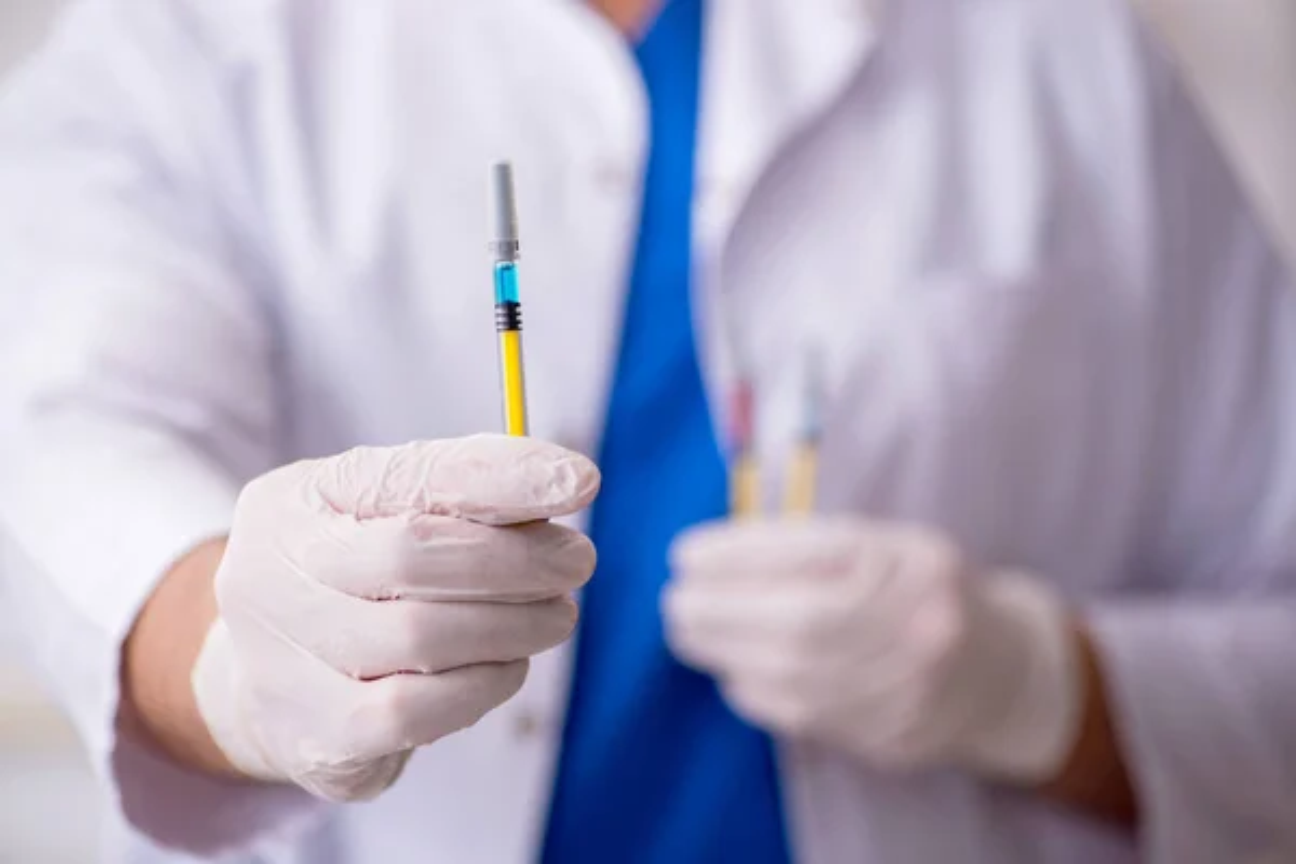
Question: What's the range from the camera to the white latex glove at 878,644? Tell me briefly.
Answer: The camera sees the white latex glove at 878,644 at a depth of 60.4 centimetres.

